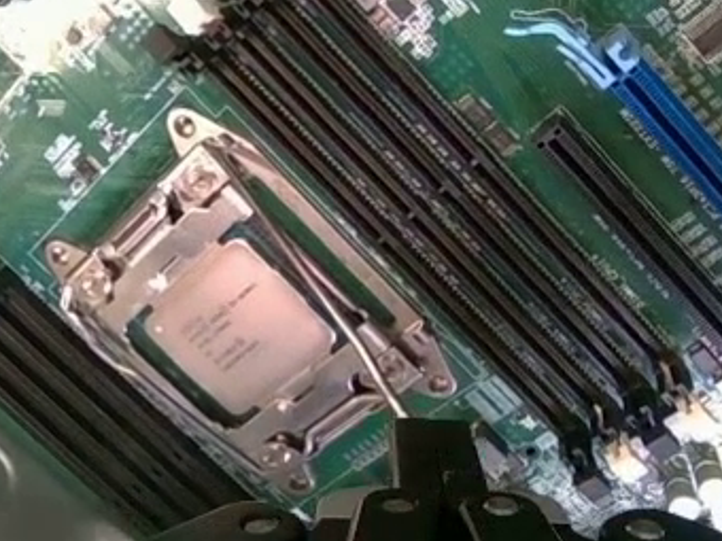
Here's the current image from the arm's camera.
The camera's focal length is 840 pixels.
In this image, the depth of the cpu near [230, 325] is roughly 8.8 inches.
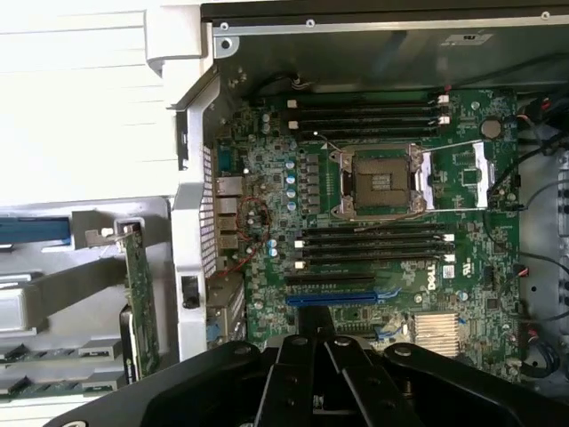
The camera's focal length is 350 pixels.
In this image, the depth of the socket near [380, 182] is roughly 14.0 inches.
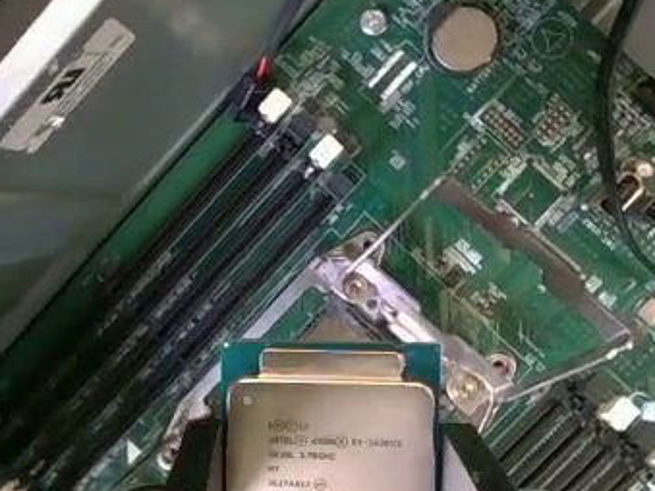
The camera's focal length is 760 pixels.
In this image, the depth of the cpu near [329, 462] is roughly 5.6 inches.
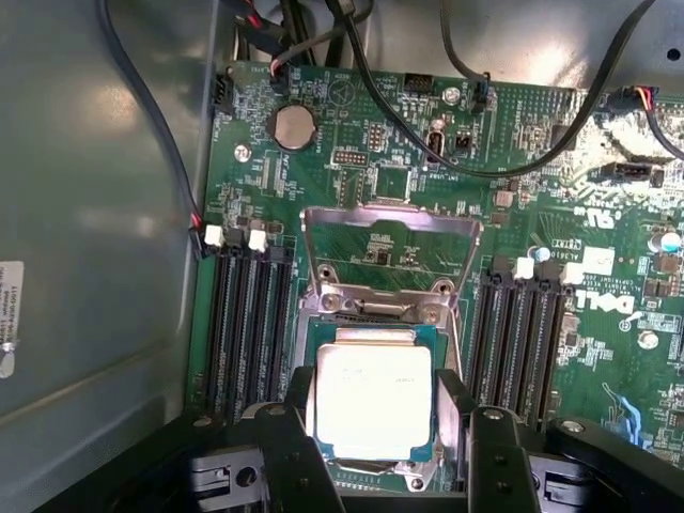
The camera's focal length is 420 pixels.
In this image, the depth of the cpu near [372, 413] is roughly 5.6 inches.
